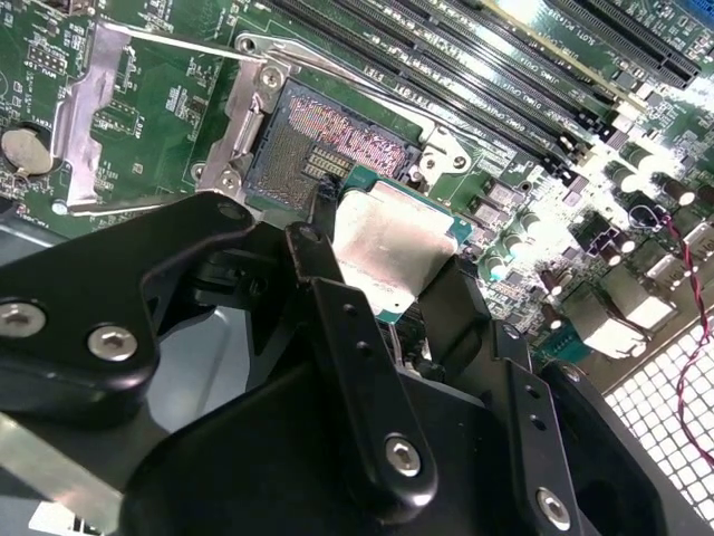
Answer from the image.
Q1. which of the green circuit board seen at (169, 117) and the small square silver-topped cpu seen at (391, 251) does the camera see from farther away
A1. Of the two, the green circuit board seen at (169, 117) and the small square silver-topped cpu seen at (391, 251), the farther is the green circuit board.

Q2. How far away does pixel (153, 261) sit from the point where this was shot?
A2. The distance from the camera to pixel (153, 261) is 81 mm.

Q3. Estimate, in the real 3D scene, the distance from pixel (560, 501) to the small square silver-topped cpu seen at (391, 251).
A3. A straight line from pixel (560, 501) to the small square silver-topped cpu seen at (391, 251) would be 92 mm long.

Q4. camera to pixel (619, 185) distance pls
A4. Pixel (619, 185) is at a depth of 183 mm.

